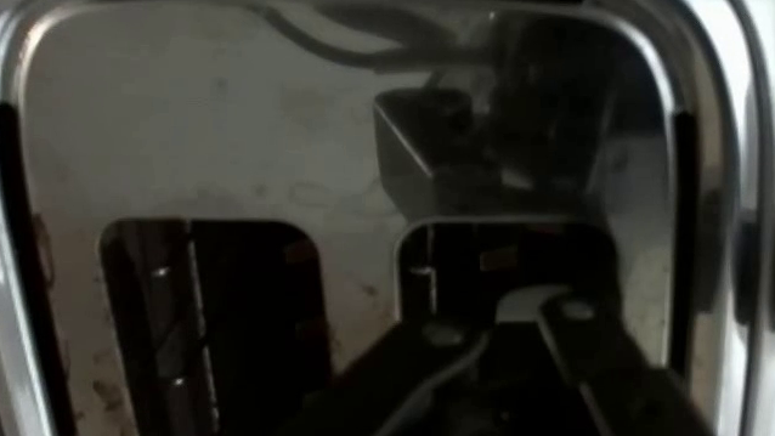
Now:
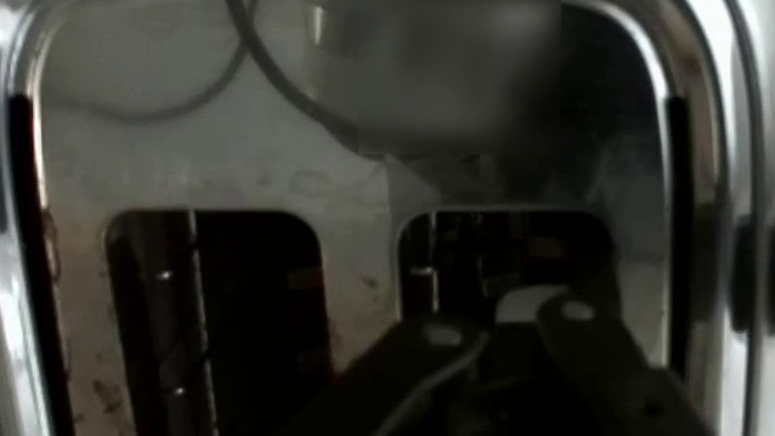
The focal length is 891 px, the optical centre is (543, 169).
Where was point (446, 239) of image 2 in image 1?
moved
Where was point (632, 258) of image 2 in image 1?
moved
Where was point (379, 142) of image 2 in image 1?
moved
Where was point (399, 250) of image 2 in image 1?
moved
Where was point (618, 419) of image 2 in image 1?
on the gripper
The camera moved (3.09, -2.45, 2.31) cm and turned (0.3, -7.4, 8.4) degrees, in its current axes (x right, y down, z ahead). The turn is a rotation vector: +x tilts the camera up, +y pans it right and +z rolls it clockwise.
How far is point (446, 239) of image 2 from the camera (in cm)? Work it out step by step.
Same point in image 1: it moved, so can't triangulate
Depth by eye ≈ 15.3 cm
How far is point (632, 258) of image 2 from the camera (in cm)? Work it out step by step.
Same point in image 1: it moved, so can't triangulate
Depth by eye ≈ 15.0 cm
